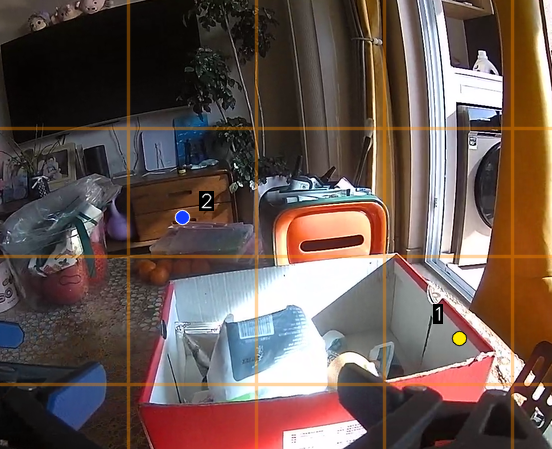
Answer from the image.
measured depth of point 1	0.3 m.
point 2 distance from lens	1.9 m.
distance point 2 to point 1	1.7 m.
